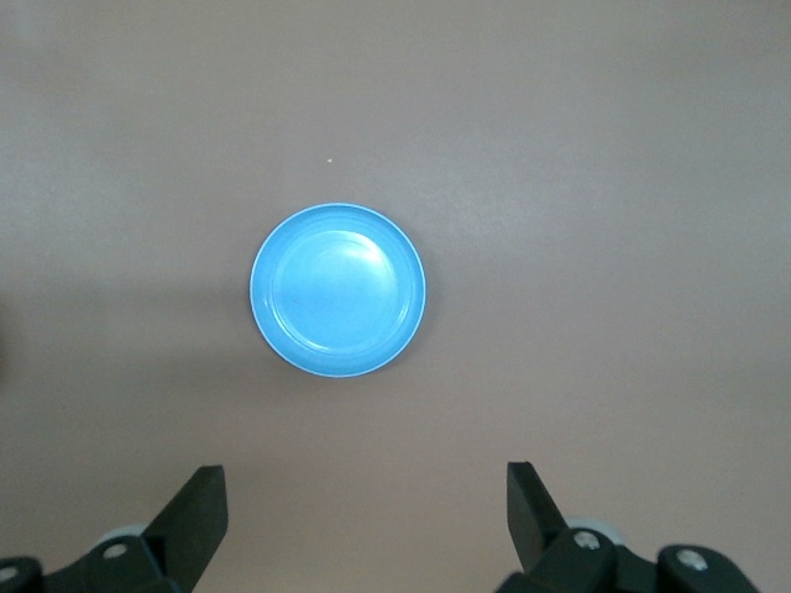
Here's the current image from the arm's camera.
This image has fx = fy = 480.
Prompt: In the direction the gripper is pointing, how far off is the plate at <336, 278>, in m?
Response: Approx. 0.40 m.

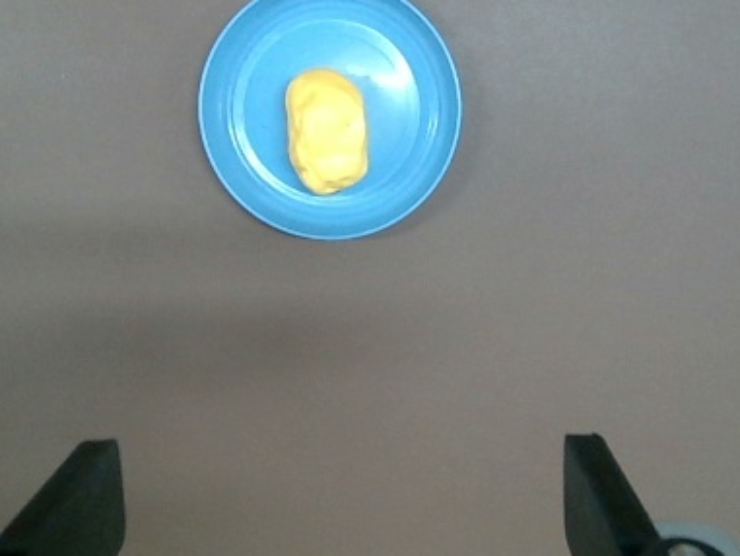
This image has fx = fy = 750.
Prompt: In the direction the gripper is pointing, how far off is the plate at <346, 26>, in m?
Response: Approx. 0.43 m.

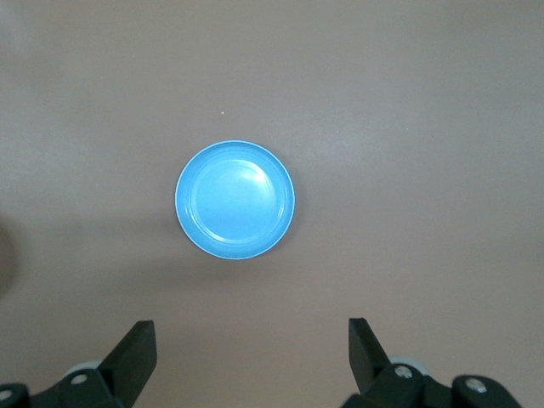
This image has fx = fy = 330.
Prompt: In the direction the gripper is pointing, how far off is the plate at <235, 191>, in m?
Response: Approx. 0.40 m.

